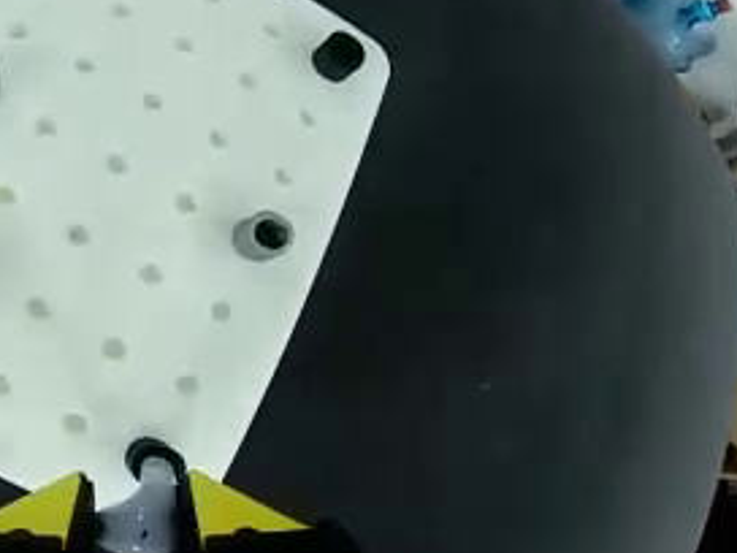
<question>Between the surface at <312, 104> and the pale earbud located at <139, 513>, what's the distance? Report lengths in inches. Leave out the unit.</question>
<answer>4.6</answer>
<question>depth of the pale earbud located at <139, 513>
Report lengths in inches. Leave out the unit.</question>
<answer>3.6</answer>
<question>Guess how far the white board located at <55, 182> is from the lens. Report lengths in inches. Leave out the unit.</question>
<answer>4.6</answer>
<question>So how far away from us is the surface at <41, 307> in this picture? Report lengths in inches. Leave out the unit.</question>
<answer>4.4</answer>
